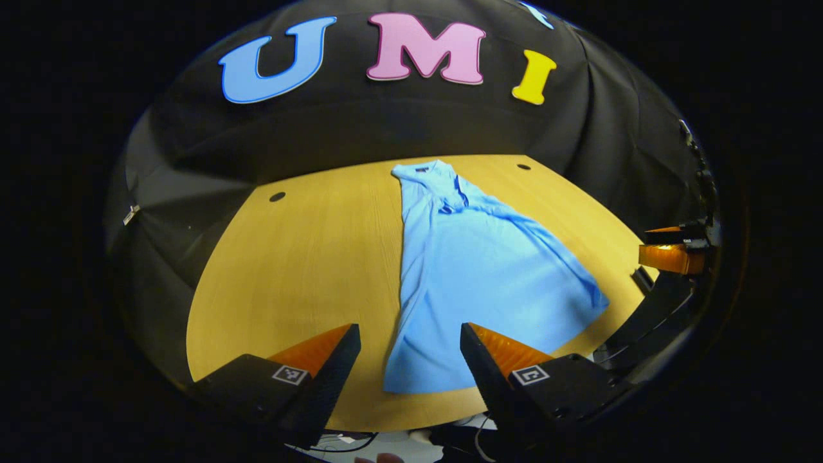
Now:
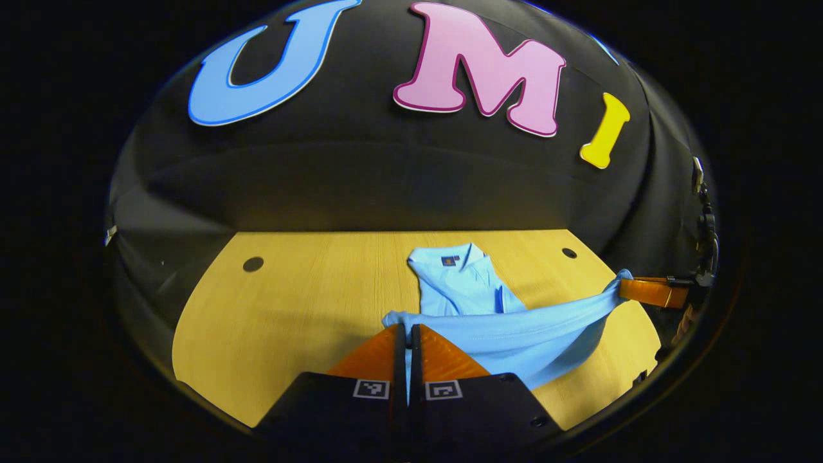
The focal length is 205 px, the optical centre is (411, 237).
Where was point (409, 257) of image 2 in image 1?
[391, 170]
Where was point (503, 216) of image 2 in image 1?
[460, 143]
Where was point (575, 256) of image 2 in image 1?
[529, 168]
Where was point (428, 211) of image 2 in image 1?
[402, 142]
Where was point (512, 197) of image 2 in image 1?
[462, 127]
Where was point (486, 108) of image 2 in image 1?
[425, 73]
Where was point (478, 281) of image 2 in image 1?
[441, 176]
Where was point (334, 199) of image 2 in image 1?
[338, 140]
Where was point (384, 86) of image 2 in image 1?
[360, 68]
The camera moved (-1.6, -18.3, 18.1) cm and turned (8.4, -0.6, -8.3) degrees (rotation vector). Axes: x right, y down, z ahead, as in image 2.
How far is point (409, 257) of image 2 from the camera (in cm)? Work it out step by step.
Match in image 1: (391, 170)
Lens distortion: too large to triangulate
Estimated depth ≈ 41.8 cm
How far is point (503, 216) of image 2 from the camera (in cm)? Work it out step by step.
Match in image 1: (460, 143)
Lens distortion: too large to triangulate
Estimated depth ≈ 48.7 cm
